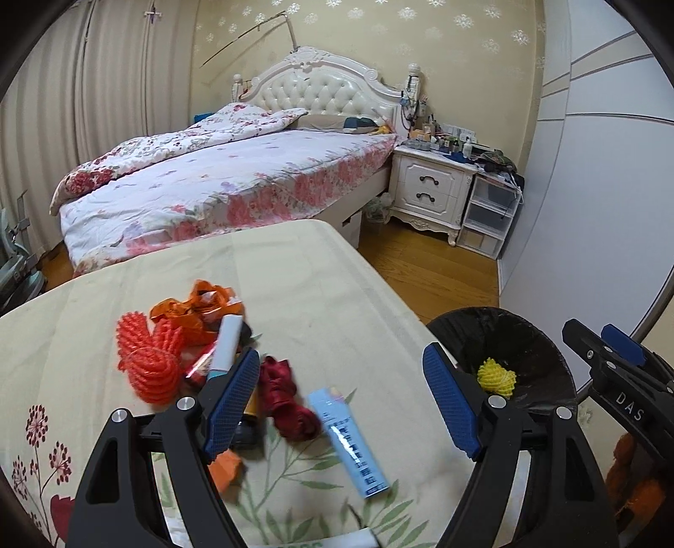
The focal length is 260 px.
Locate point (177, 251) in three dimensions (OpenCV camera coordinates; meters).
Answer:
(-0.227, -0.045, 0.307)

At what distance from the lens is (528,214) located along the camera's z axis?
3.546 ft

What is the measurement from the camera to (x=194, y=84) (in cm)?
191.7

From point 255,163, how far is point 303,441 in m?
0.824

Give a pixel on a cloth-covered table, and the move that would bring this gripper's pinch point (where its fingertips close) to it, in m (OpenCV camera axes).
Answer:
(316, 269), offset (-0.027, -0.050, 0.162)

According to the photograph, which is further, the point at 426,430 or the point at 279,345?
the point at 279,345

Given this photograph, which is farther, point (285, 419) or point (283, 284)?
point (283, 284)

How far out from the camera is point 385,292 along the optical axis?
0.882 feet

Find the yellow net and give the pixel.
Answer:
(497, 377)

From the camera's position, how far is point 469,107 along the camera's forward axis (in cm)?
136.7

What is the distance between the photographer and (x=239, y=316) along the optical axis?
0.184 metres

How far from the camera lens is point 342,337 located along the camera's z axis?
0.726 feet

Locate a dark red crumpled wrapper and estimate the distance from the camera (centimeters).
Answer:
(291, 404), 13.6 centimeters

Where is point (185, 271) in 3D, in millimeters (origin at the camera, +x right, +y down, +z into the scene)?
(-191, -14, 276)

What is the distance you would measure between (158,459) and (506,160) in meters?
1.892

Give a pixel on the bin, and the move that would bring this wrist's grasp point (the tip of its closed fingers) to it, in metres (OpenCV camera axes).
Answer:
(463, 337), offset (0.181, 0.045, 0.215)

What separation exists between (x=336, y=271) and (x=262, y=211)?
470mm

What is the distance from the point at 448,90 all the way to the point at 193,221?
188.8 cm

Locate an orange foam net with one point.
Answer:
(147, 358)

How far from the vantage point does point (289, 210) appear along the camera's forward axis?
0.765 meters

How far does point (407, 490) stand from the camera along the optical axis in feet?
0.401

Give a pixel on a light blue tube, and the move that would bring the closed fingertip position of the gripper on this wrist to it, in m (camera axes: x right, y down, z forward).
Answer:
[349, 442], offset (0.006, 0.066, 0.011)

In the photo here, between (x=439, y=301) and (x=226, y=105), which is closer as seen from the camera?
(x=439, y=301)
